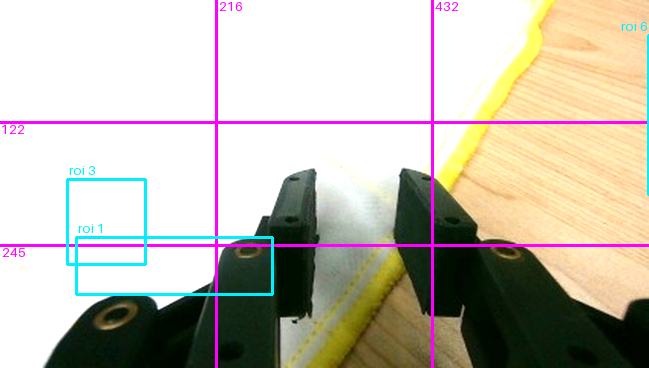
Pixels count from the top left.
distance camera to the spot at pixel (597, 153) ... 12.4 centimetres
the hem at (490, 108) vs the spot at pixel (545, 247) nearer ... the spot at pixel (545, 247)
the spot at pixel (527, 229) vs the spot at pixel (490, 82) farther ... the spot at pixel (490, 82)
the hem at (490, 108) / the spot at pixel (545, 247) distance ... 5.9 centimetres
